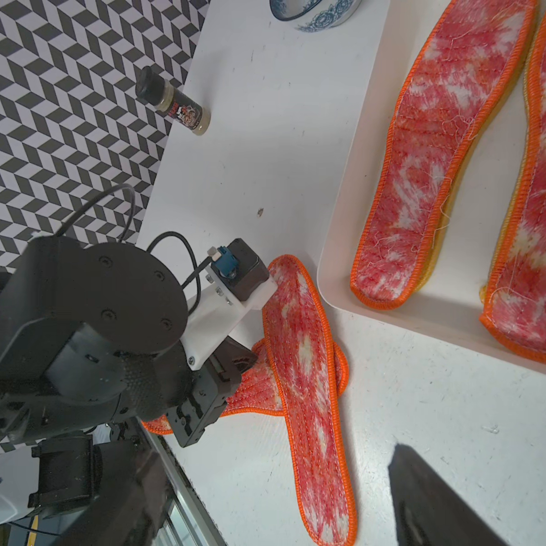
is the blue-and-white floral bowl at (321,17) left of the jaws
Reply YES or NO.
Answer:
NO
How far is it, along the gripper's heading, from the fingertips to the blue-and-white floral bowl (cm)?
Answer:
32.2 centimetres
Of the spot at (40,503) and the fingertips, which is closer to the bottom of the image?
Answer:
The spot at (40,503)
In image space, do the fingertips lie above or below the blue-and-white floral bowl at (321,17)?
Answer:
Below
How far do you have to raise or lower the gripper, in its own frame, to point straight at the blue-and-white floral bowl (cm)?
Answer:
Up by 17.5 centimetres
